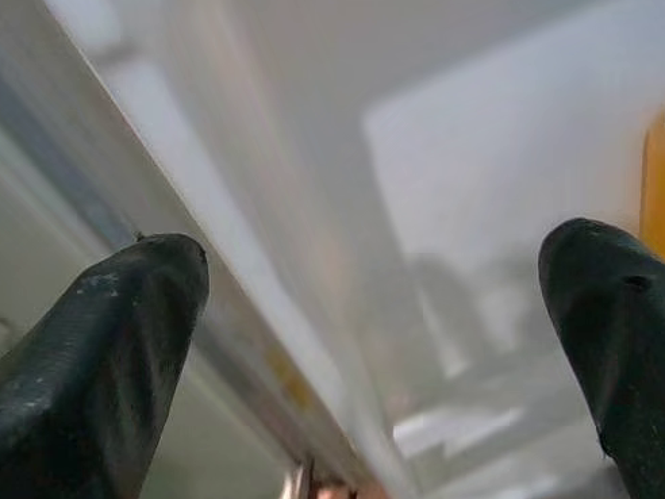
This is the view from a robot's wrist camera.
Input: Tell me the distance from the camera to pixel (598, 176).
Options: 51 cm | 191 cm | 99 cm | 27 cm
Output: 27 cm
Input: Tell me the distance from the camera to pixel (598, 177).
Options: 13 cm | 27 cm
Output: 27 cm
Input: Is pixel (2, 69) or pixel (92, 341) the nearer one?
Options: pixel (2, 69) | pixel (92, 341)
Output: pixel (92, 341)
Input: Pixel (126, 445) nearer to the lens than pixel (202, 275)?
Options: Yes | No
Output: Yes
Input: i need the depth for pixel (622, 411)
Options: 33 cm | 16 cm | 4 cm | 8 cm
Output: 8 cm
